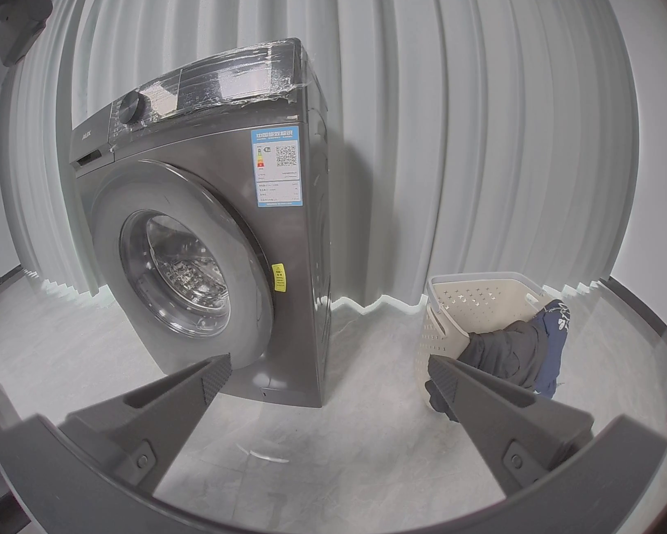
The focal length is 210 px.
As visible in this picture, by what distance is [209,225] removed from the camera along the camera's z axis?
27.6cm

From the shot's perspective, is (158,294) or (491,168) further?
(491,168)

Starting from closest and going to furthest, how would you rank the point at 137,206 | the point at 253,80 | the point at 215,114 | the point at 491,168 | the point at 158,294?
the point at 253,80 → the point at 215,114 → the point at 137,206 → the point at 158,294 → the point at 491,168

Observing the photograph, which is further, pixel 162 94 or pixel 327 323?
pixel 327 323

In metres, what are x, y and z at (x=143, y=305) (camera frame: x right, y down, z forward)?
(-0.469, 0.104, 0.412)

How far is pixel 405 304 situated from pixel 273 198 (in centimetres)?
91.0

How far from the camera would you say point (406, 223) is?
87.0 cm

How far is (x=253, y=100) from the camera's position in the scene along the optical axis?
21.4 centimetres

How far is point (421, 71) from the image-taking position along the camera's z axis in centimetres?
56.1

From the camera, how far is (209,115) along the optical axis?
226 mm

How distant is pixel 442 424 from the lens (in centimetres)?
51.8

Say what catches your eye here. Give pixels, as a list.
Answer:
- dark blue garment [555, 341]

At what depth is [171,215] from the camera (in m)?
0.284

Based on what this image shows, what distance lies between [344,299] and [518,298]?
2.417ft

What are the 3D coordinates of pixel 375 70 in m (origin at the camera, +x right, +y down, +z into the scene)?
(0.154, -0.668, 0.548)

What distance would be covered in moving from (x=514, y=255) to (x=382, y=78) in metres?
1.016

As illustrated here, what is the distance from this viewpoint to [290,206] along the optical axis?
0.963ft

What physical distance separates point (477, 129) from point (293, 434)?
1.201 m
